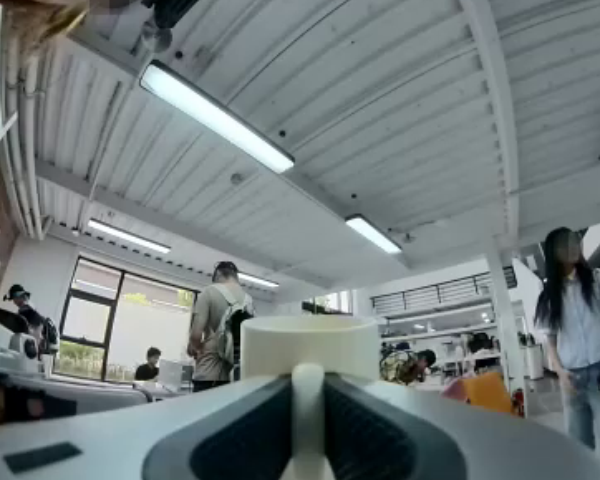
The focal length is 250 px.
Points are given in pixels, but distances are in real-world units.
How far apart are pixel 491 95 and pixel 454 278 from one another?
320.22 inches

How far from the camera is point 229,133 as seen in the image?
1.70m

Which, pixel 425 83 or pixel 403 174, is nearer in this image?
pixel 425 83

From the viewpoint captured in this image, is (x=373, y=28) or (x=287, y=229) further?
(x=287, y=229)

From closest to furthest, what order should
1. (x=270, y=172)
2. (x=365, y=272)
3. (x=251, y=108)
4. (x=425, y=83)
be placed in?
1. (x=425, y=83)
2. (x=251, y=108)
3. (x=270, y=172)
4. (x=365, y=272)

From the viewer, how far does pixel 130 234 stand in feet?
10.32

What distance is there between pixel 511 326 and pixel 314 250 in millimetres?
3395

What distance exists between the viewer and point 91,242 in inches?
160.09

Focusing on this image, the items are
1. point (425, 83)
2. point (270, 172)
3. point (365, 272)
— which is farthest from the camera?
point (365, 272)

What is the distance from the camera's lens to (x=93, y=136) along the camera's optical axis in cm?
207.0

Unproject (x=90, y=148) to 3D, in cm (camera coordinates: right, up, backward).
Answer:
(-227.7, 102.4, -219.8)

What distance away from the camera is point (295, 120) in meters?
2.04

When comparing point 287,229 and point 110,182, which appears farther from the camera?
point 287,229

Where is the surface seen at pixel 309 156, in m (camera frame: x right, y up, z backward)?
(0.089, 0.829, -2.413)

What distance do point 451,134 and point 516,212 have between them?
5.853 ft

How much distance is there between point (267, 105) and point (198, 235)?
246.4 centimetres

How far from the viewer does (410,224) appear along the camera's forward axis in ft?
11.34

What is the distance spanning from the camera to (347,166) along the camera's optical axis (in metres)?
2.52

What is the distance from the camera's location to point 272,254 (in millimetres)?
4528

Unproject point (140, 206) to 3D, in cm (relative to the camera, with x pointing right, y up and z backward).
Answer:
(-223.0, 49.1, -315.7)

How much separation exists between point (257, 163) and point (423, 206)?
216.4 cm

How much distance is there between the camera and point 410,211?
125.19 inches

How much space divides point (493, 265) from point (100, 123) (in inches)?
220.46
